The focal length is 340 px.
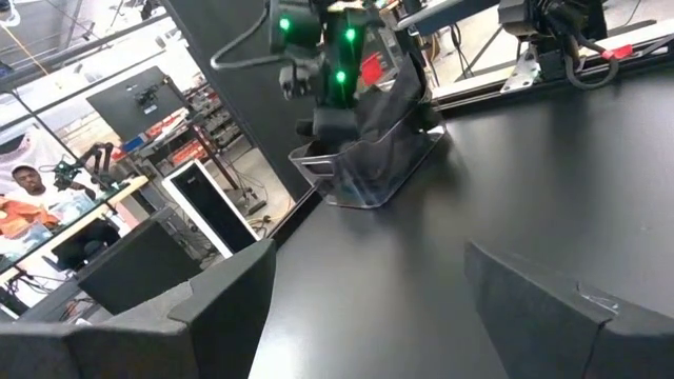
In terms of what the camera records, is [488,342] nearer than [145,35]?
Yes

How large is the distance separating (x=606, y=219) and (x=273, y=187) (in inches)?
130.20

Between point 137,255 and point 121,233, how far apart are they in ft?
1.480

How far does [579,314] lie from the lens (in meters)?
0.062

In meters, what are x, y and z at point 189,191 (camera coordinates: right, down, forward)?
(-0.590, -0.006, 1.329)

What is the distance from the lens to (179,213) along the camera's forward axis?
9.494 ft

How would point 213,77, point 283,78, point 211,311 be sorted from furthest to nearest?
point 213,77
point 283,78
point 211,311

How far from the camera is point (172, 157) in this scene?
3307 mm

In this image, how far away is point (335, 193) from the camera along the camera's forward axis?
548 mm

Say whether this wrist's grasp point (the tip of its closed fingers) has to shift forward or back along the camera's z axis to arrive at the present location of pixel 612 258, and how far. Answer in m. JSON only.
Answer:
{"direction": "forward", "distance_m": 0.158}

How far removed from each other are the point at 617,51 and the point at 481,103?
19.3cm

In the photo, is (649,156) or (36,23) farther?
(36,23)

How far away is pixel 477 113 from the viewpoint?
23.70 inches

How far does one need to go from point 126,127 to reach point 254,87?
178.6 cm

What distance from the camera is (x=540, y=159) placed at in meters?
0.410

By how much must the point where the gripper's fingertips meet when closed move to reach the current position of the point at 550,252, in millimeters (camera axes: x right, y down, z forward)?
(176, 34, 191)

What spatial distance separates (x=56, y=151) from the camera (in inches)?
130.86

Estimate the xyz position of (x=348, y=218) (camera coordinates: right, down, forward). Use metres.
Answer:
(0.012, 0.040, 0.531)

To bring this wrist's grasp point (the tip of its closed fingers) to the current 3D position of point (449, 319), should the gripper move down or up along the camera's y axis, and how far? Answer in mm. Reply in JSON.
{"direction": "down", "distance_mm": 91}

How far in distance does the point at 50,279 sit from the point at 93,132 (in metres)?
1.719

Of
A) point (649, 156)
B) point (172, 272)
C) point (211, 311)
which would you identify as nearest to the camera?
point (211, 311)

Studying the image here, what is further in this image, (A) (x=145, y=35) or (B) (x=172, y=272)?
(A) (x=145, y=35)

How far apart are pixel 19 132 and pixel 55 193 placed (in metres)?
1.232

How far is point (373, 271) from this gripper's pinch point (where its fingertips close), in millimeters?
300

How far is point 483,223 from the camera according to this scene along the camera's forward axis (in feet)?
1.217

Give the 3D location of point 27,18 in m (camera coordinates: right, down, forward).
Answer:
(-3.689, -2.060, 4.006)

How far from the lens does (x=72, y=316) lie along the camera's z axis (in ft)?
8.392
